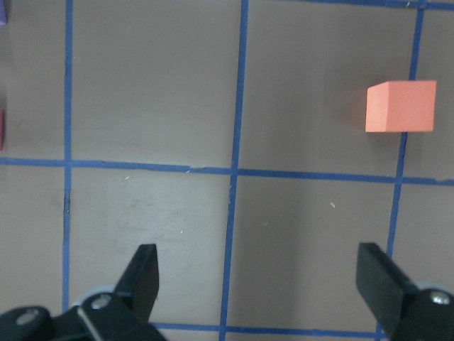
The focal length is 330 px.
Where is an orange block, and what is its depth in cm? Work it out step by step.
Pixel: (401, 106)
Edge pixels: (400, 81), (400, 131)
Span in the image = 131 - 81 = 50 px
Actual span: about 6.1 cm
Depth = focal length * actual span / span in the image = 330 * 6.1 / 50 = 40.3 cm
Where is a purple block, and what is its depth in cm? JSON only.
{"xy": [2, 23], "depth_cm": 44.6}
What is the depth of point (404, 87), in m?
0.404
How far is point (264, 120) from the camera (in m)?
0.467
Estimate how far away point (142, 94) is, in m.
0.462
